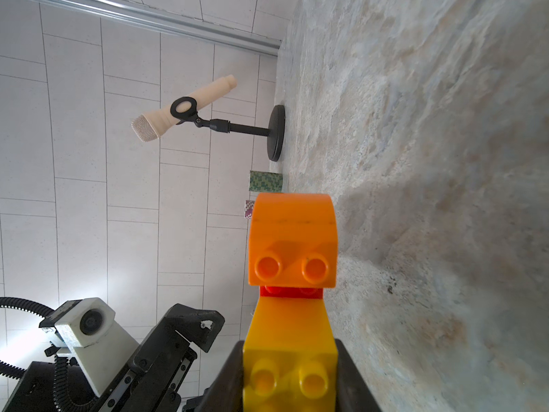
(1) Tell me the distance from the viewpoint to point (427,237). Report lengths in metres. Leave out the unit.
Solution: 0.128
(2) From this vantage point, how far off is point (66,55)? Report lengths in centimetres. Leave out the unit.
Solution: 63.1
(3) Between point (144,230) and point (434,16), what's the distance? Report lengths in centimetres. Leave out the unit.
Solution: 75.5
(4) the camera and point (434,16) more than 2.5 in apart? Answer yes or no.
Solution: Yes.
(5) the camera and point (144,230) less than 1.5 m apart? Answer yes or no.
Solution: Yes.
